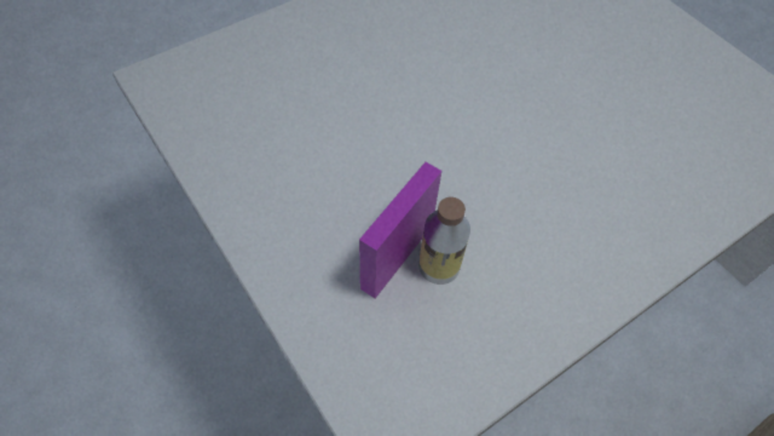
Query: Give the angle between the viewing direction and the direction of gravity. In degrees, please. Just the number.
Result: 32
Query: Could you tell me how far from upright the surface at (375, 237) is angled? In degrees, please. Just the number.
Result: 89
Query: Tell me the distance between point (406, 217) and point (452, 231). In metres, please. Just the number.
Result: 0.05
